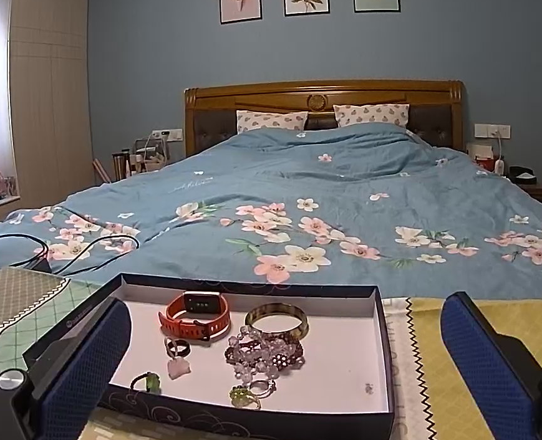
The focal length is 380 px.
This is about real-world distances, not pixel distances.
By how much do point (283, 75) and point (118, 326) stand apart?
2482 millimetres

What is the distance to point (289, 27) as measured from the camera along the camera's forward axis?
2.279m

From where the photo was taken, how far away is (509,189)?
115.2 cm

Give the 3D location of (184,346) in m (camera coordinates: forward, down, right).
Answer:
(0.349, 0.123, -0.083)

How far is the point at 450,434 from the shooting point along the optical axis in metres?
0.219

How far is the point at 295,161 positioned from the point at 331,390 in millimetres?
1483

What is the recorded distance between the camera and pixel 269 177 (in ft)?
4.365

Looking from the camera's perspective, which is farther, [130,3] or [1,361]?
[130,3]

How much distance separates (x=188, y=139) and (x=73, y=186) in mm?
1048

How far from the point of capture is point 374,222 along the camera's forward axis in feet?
3.233

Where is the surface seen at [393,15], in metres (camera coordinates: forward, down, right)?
(2.088, -1.289, 0.772)

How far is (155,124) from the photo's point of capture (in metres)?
2.715

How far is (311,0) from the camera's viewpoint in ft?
7.185

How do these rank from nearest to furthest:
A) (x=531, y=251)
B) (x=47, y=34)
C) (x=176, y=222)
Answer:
(x=531, y=251), (x=176, y=222), (x=47, y=34)

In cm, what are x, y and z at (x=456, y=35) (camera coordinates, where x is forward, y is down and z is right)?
(201.7, -115.8, 117.3)

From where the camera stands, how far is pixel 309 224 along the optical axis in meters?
0.930

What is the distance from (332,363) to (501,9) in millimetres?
2580

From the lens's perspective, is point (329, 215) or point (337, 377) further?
point (329, 215)

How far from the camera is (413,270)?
0.657 meters

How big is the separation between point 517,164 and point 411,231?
181.0 cm

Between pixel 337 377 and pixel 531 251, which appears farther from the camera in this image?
pixel 531 251

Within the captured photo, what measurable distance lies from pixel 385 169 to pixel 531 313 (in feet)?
4.620

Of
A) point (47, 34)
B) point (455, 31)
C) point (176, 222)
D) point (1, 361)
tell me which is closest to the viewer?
point (1, 361)
